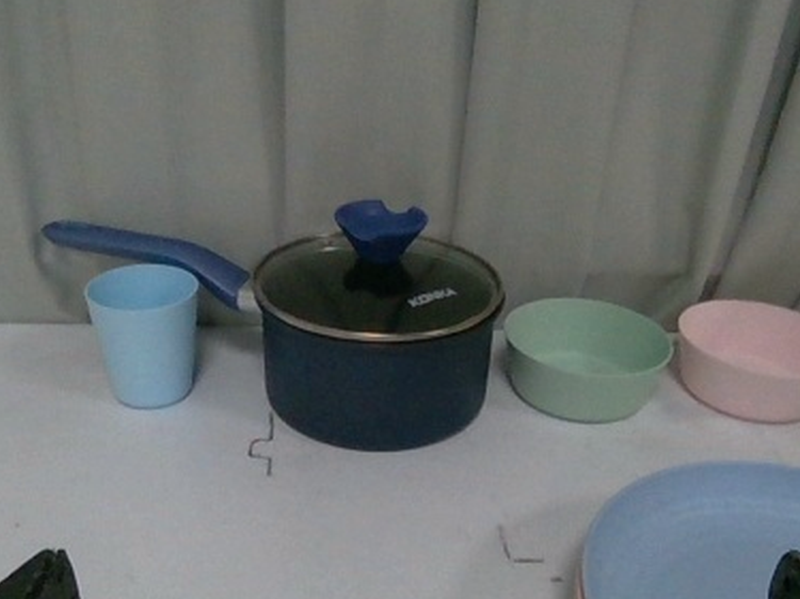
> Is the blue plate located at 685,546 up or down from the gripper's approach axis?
down
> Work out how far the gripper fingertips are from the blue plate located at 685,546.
about 0.414 meters
